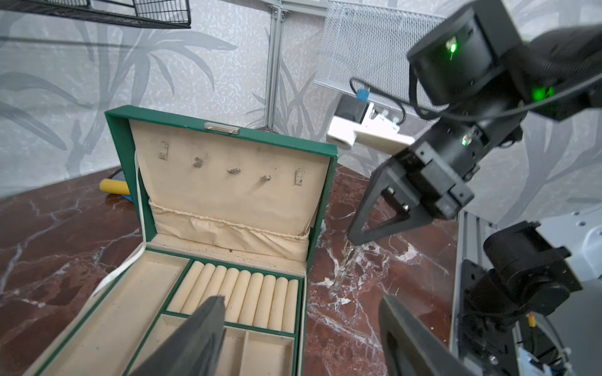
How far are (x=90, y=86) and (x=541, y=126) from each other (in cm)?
96.2

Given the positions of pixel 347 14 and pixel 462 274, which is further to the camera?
pixel 347 14

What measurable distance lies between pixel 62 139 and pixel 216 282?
0.462 m

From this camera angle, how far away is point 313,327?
0.957ft

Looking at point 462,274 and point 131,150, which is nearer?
point 131,150

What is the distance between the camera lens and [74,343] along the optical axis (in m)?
0.198

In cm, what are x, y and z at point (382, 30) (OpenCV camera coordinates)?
(22.1, -38.9, 56.0)

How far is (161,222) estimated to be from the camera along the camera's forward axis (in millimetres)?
301

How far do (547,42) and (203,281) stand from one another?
1.298 feet

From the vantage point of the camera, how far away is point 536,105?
17.5 centimetres

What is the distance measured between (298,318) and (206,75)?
646 millimetres

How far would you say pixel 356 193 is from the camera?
0.581 metres

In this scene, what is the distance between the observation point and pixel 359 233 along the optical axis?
8.77 inches

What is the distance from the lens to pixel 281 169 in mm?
275

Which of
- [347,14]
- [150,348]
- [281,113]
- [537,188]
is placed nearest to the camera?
[150,348]

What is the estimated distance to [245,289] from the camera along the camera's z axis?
26.2 cm

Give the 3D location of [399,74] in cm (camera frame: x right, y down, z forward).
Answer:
(27.3, -28.7, 57.5)

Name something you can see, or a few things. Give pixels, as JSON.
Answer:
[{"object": "jewelry chain", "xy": [345, 263]}]
